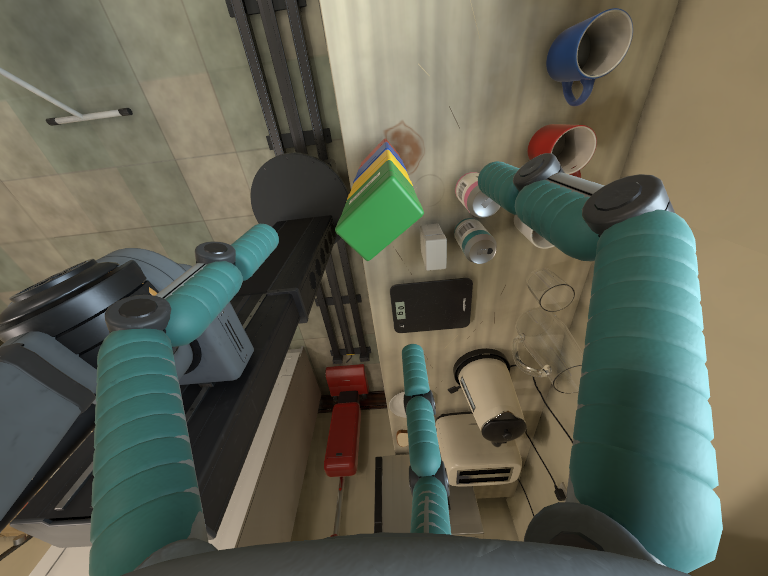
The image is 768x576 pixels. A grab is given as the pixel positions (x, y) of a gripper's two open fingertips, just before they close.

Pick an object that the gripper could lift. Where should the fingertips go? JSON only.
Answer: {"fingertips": [[419, 250], [448, 247]]}

